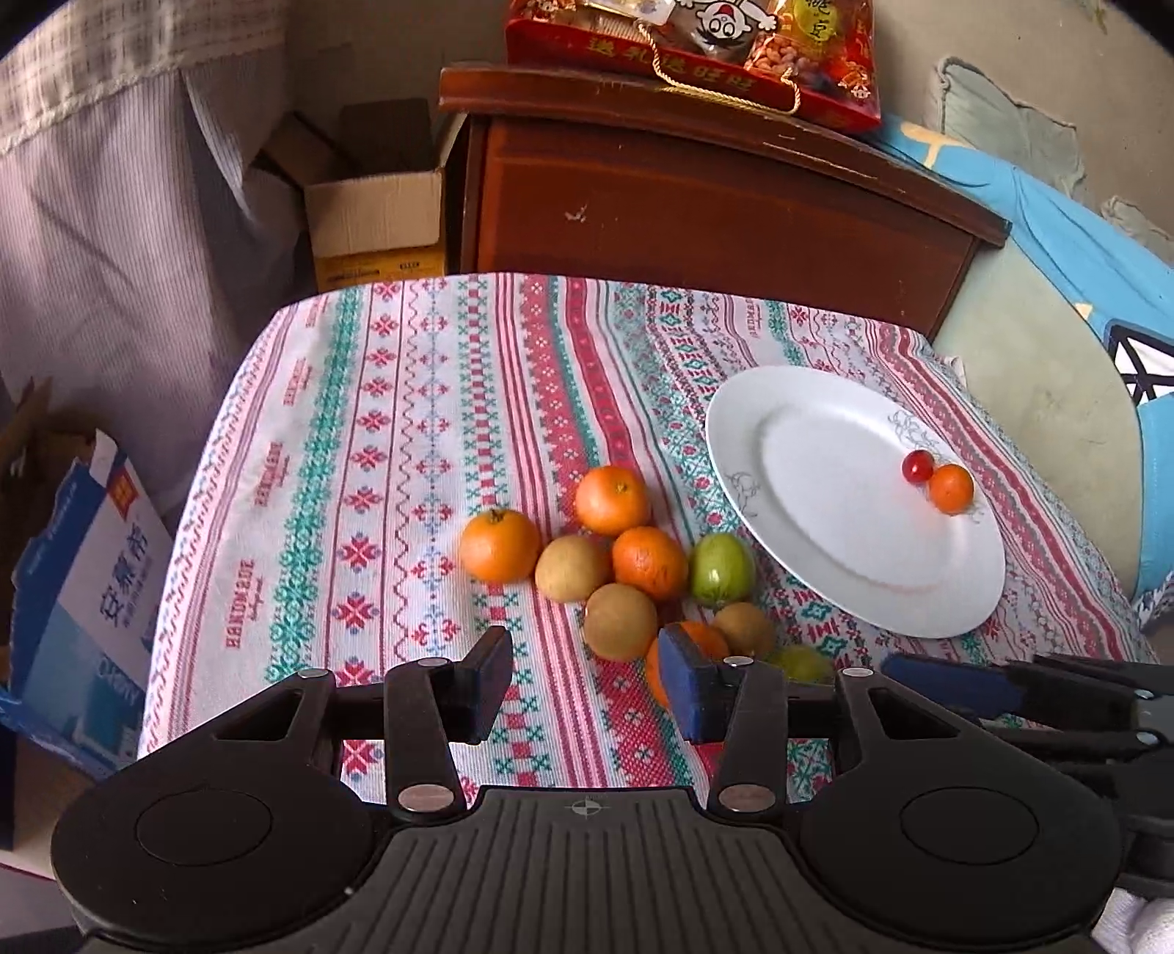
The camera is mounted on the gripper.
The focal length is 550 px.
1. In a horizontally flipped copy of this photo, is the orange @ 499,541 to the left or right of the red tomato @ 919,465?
right
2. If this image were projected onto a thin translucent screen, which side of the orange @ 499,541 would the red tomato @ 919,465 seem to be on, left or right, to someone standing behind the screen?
left
